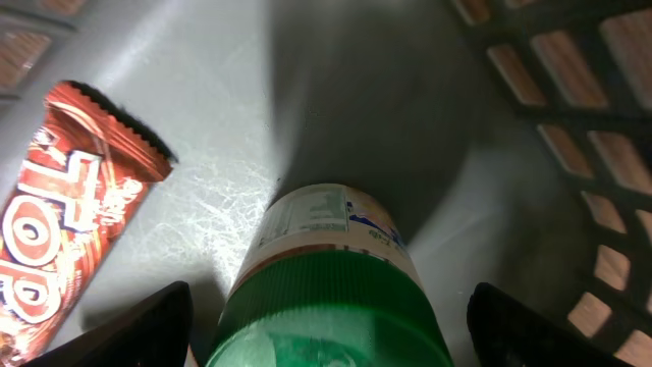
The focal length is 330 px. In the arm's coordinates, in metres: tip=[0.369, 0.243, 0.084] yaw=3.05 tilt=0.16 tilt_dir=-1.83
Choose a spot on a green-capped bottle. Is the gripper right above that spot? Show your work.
Green-capped bottle: pixel (326, 229)
Where the gripper would land: (325, 301)
Gap right in the picture ≈ 0.000 m
Gap up in the picture ≈ 0.017 m
Picture right, in the arm's axes = (cos(yaw), sin(yaw)) = (cos(3.05), sin(3.05)) = (-0.996, 0.091)
Picture up, in the arm's axes = (-sin(yaw), cos(yaw)) = (-0.091, -0.996)
Move = gap right × picture right + gap up × picture up = 0.000 × (-0.996, 0.091) + 0.017 × (-0.091, -0.996) = (-0.002, -0.017) m
Goal = tip + move = (0.369, 0.243) + (-0.002, -0.017) = (0.367, 0.226) m
Length of the move = √((-0.002)² + (-0.017)²) = 0.017 m
Lined up (within 0.02 m)? 0.017 < 0.02, so yes
